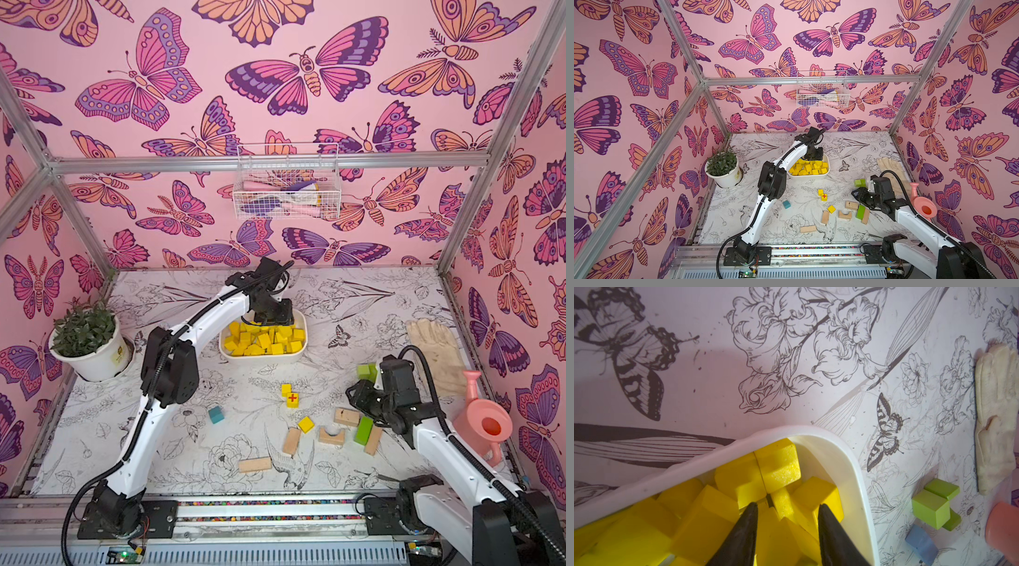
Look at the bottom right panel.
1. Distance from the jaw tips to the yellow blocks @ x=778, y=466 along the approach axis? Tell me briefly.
The approach depth from the fingertips to the yellow blocks @ x=778, y=466 is about 0.027 m.
